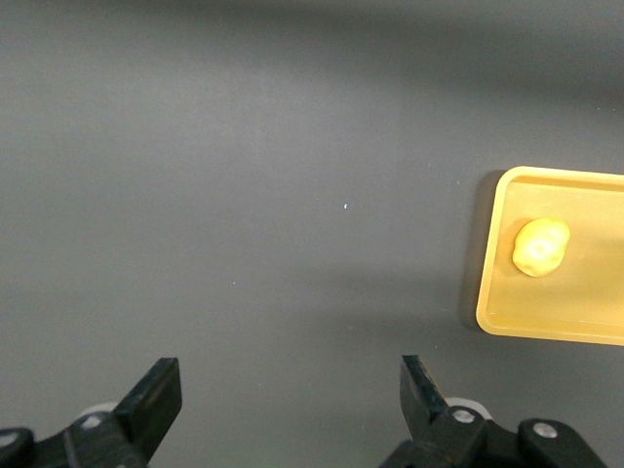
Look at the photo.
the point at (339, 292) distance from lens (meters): 0.62
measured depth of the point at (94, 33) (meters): 0.56
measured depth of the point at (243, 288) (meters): 0.62
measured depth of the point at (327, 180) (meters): 0.59
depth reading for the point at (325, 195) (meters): 0.59
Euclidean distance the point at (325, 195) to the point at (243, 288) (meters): 0.20
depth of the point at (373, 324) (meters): 0.63
